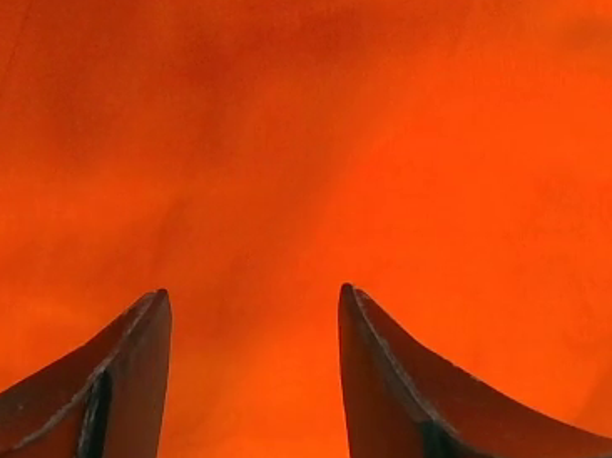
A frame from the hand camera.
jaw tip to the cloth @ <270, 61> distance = 6.9 cm.
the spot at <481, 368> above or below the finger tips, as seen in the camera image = Below.
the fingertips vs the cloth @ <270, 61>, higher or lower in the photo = Lower.
